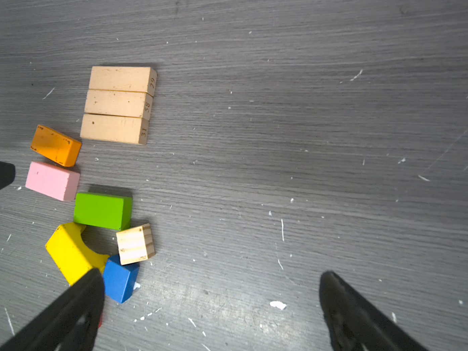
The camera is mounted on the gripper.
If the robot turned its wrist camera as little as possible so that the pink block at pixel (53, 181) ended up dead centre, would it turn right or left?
Left.
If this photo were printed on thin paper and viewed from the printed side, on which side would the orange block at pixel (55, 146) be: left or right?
Left.
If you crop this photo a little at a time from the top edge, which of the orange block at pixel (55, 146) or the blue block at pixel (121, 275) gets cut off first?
The orange block.
